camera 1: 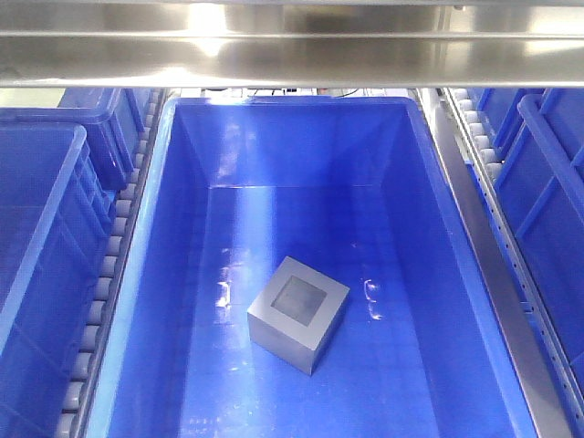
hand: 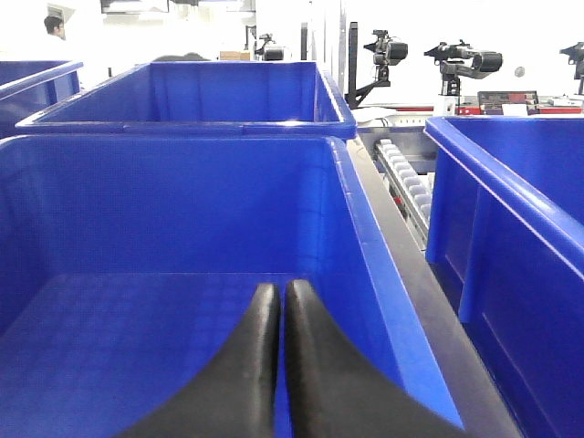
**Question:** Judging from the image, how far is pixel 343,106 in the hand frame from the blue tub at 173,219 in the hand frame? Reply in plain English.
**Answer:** Roughly 23.7 cm in a straight line.

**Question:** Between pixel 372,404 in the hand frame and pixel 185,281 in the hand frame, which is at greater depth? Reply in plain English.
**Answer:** Pixel 185,281 in the hand frame is the more distant one.

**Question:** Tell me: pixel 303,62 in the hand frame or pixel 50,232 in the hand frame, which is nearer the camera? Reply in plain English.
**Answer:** Pixel 50,232 in the hand frame sits closer.

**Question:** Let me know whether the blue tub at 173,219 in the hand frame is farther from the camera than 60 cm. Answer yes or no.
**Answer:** no

